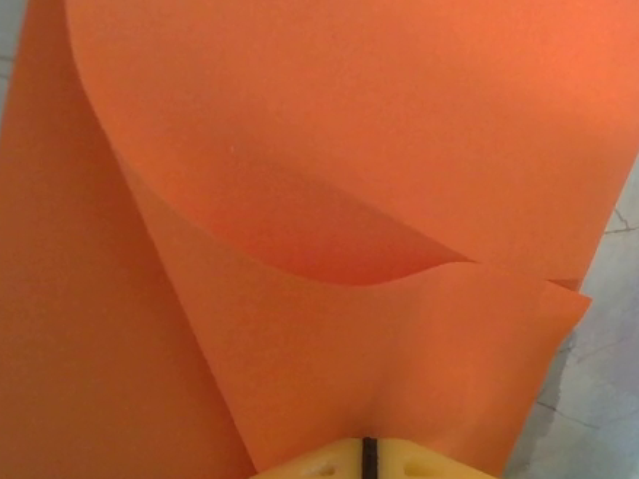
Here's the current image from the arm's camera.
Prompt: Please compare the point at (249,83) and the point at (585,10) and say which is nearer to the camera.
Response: point at (249,83)

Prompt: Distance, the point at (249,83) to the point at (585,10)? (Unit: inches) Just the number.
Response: 2.3

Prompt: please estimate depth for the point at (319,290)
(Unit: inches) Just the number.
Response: 3.1

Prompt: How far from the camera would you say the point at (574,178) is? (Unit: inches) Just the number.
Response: 3.9

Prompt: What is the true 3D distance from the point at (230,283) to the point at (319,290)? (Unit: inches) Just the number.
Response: 0.5

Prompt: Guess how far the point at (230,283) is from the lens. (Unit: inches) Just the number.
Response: 2.8

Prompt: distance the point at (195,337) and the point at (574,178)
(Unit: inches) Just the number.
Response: 2.8

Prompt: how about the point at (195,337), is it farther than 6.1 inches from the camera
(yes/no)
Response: No

